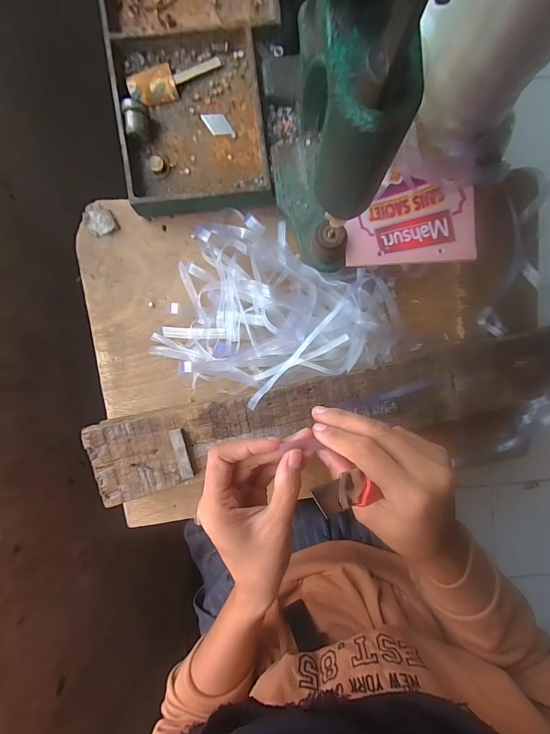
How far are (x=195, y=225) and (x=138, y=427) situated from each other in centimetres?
20.1

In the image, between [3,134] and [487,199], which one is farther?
[3,134]

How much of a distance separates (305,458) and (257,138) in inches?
11.79

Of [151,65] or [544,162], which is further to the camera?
[544,162]

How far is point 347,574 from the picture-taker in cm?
31.9

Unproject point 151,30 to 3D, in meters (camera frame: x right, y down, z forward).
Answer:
(-0.104, -0.288, 0.343)

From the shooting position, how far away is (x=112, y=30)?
0.343 meters

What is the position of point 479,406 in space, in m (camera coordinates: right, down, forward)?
(0.203, 0.041, 0.312)

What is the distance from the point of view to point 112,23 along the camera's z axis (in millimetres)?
343

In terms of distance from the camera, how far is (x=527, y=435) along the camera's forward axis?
311 millimetres

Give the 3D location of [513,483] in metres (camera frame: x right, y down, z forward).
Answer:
(0.739, 0.364, 0.937)

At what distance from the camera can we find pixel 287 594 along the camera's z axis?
0.330 metres

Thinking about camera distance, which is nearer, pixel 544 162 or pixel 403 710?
pixel 403 710

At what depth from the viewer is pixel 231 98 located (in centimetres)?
34.6

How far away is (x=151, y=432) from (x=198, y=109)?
0.297m

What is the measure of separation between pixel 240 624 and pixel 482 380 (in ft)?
0.983

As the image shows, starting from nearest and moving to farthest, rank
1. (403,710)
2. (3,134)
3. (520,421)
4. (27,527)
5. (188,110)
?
(403,710) < (520,421) < (188,110) < (27,527) < (3,134)

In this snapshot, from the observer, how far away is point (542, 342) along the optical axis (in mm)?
301

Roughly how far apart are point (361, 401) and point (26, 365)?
0.391 meters

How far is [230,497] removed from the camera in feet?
0.691

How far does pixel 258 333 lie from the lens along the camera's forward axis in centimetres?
33.5

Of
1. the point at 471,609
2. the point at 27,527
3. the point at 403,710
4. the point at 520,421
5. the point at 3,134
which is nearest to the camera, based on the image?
the point at 403,710

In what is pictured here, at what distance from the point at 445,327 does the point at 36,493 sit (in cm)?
50.5
